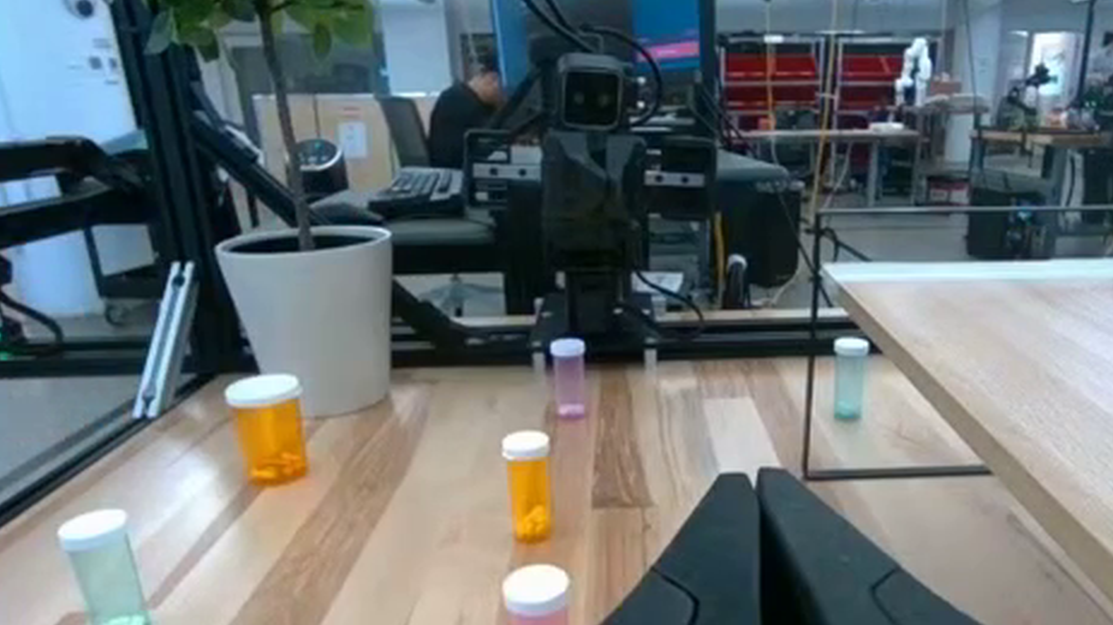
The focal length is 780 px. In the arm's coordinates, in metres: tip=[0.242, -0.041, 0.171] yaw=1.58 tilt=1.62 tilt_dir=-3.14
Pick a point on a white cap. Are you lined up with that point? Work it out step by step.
White cap: pixel (534, 587)
Going straight down, the gripper lands: below the image
Gap right in the image ≈ -0.065 m
Gap up in the image ≈ 0.170 m
Image right, in the arm's axes = (cos(yaw), sin(yaw)) = (cos(1.58), sin(1.58)) = (-0.009, 1.000)
Image up, in the arm's axes = (-sin(yaw), cos(yaw)) = (-1.000, -0.009)
Move = gap right × image right + gap up × image up = -0.065 × (-0.009, 1.000) + 0.170 × (-1.000, -0.009) = (-0.169, -0.067) m
New position = tip + move = (0.242, -0.041) + (-0.169, -0.067) = (0.073, -0.108) m
Length of the move = √((-0.169)² + (-0.067)²) = 0.182 m
Lined up (within 0.02 m)? 0.182 ≥ 0.02, so no
